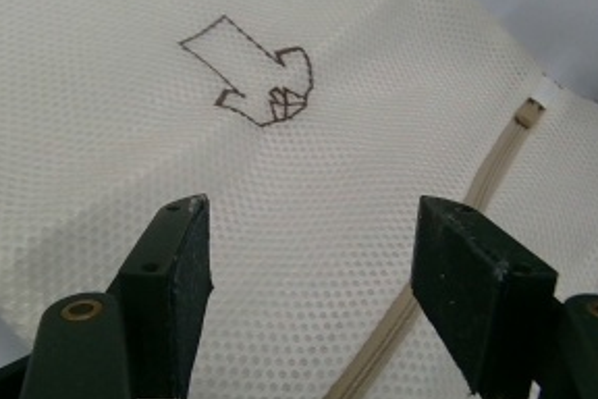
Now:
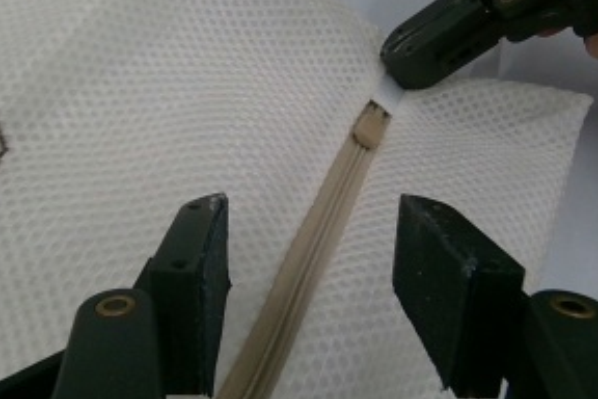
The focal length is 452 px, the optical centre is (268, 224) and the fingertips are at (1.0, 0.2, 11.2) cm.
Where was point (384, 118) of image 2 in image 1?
[539, 110]
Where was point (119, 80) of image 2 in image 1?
[376, 64]
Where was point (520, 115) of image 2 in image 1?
out of view
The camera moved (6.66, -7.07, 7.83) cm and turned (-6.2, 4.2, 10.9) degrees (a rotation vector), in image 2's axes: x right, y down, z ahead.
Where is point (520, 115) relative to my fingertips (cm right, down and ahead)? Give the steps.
Match in image 1: out of view, so can't triangulate
Depth by eye ≈ 18.8 cm
Right of the camera = (x - centre x) * depth / focal length = (520 - 268) * 18.8 / 452 = 10.5 cm
Down from the camera = (y - centre y) * depth / focal length = (115 - 224) * 18.8 / 452 = -4.5 cm
Offset = (right, down, depth) - fingertips = (10.5, -4.5, 18.8) - (1.0, 0.2, 11.2) = (9.5, -4.7, 7.6) cm
Between the fingers? no
